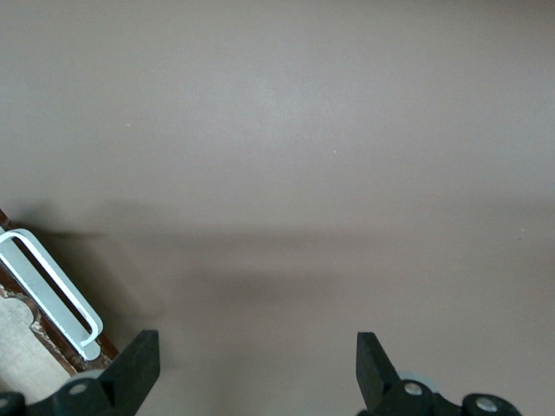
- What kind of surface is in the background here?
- A plain, smooth grayish-beige surface
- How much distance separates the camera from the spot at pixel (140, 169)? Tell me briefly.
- Roughly 543 millimeters from the viewpoint.
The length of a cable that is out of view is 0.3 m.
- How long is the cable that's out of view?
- The out-of-view cable is 0.3 m long.
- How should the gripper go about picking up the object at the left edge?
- Move left to bring it fully into view first, then try a gentle grip on the pale looped piece.
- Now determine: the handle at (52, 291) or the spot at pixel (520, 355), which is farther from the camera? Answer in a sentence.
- The spot at pixel (520, 355) is farther.
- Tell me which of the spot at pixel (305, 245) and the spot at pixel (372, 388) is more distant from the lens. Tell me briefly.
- The spot at pixel (305, 245), I'd say.
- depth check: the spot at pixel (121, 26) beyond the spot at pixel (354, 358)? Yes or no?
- no
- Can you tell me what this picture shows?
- A mostly bare, grayish-beige surface is seen from a gripper's camera, with two dark gripper fingers at the bottom and a brown-edged object with a pale, looped metal-looking piece at the left.
